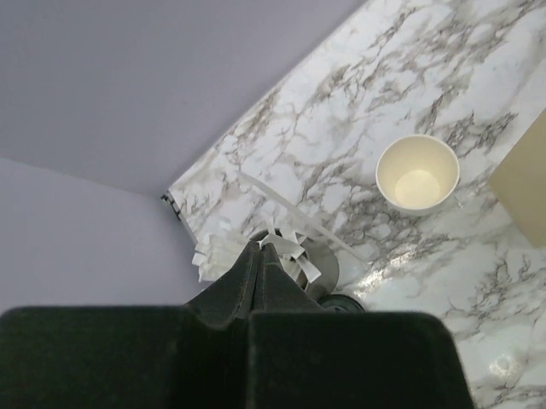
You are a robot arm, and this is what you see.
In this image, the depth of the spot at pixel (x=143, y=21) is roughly 17.0 inches.
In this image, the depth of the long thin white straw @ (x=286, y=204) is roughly 23.6 inches.
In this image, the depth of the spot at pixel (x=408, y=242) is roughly 20.3 inches.
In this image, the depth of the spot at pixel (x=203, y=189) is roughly 27.0 inches.
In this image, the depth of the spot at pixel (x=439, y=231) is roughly 19.8 inches.
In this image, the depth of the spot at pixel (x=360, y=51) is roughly 23.7 inches.
